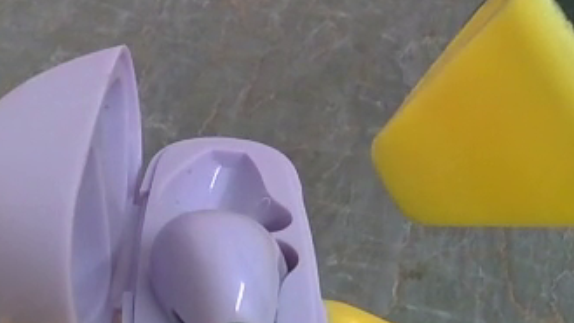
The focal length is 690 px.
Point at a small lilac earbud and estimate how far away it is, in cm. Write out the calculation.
Pixel: (218, 266)
Edge pixels: (152, 287), (280, 287)
Apparent span = 280 - 152 = 128 px
Actual span ~ 1.2 cm
Distance from the camera = focal length * actual span / apparent span = 690 * 1.2 / 128 = 6.5 cm
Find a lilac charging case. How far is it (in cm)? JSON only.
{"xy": [56, 208], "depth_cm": 6.0}
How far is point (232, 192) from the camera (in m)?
0.09
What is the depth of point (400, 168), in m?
0.11
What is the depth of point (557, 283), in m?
0.33
